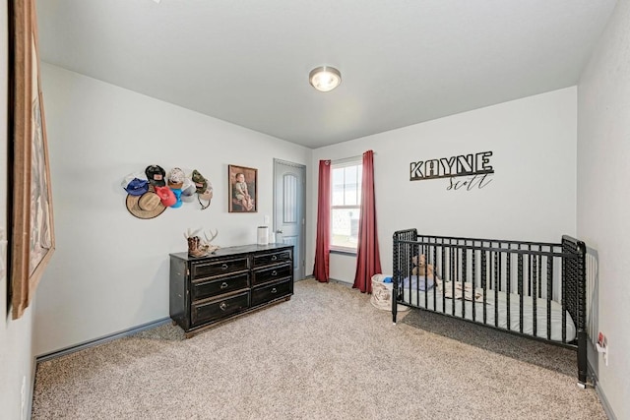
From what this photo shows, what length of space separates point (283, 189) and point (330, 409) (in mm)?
3024

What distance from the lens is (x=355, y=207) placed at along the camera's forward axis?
414cm

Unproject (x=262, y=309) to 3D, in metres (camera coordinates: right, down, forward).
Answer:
(-0.62, 1.18, 3.10)

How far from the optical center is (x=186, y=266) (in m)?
2.46

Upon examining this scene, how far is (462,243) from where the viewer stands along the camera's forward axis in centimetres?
305

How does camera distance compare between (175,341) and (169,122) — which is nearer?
(175,341)

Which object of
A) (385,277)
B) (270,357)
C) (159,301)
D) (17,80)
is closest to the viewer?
(17,80)

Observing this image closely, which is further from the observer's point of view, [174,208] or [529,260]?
[174,208]

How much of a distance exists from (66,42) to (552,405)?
13.0 feet

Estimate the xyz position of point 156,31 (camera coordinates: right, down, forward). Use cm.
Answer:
(-105, -118, 173)

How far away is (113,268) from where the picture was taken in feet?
7.88

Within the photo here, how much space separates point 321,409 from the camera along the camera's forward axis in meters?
1.57

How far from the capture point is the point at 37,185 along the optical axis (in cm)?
105

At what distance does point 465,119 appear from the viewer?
3.03 m

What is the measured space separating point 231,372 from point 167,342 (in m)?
0.83

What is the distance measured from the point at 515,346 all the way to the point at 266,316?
93.1 inches

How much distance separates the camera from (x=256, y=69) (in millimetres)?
2143

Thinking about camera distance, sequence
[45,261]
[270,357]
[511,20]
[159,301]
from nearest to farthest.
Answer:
[45,261] < [511,20] < [270,357] < [159,301]

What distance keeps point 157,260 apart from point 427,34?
10.0ft

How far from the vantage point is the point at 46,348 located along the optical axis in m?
2.07

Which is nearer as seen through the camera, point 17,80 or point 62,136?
point 17,80

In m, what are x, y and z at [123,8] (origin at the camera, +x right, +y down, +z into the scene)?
(-1.12, -1.19, 1.54)

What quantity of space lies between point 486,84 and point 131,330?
4.02 meters
